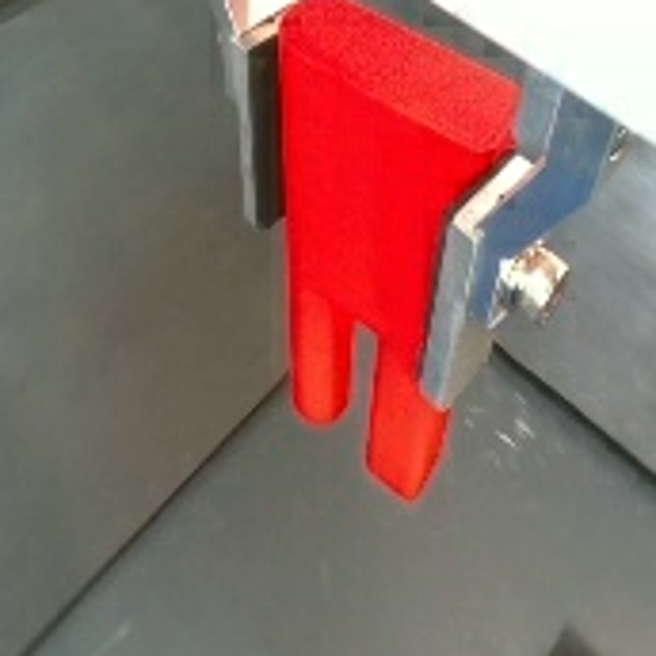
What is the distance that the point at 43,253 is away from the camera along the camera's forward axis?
31.5 centimetres

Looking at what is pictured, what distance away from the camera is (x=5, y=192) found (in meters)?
0.305

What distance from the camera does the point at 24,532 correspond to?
0.306 m

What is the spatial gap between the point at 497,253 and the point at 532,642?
10.80 inches

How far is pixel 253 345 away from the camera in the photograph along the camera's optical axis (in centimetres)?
38.8

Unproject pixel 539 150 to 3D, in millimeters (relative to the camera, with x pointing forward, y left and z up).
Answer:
(99, -34, 21)

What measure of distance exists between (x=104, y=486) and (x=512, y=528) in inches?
9.57

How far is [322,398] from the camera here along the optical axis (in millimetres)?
187

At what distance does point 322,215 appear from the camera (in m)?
0.146

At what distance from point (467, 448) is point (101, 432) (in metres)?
0.226

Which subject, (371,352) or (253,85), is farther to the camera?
(371,352)

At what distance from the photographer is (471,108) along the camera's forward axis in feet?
0.391

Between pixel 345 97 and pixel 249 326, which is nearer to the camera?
pixel 345 97

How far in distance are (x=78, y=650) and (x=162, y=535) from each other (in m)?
0.065

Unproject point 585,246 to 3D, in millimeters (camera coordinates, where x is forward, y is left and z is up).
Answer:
(398, -169, 40)

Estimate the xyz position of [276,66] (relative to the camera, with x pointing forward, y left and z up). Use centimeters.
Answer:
(13.6, 1.1, 4.3)

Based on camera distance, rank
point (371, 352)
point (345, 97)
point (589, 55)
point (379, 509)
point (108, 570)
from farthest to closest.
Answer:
point (371, 352) → point (379, 509) → point (108, 570) → point (345, 97) → point (589, 55)

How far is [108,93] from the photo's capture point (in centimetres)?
33.7

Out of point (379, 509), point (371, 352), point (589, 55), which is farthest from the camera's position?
point (371, 352)

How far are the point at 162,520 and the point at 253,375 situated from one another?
8.9 centimetres

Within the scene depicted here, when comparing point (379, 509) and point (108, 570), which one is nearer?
point (108, 570)

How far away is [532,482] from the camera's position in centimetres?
37.8
